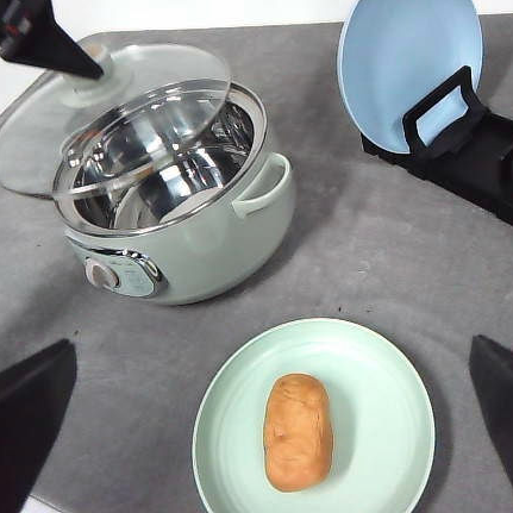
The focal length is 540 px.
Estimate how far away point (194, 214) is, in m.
0.486
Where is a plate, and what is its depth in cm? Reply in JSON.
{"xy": [380, 411], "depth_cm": 45.1}
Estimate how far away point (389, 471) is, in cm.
42.0
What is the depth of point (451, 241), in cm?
55.3
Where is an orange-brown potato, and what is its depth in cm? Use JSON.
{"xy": [295, 426], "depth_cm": 41.4}
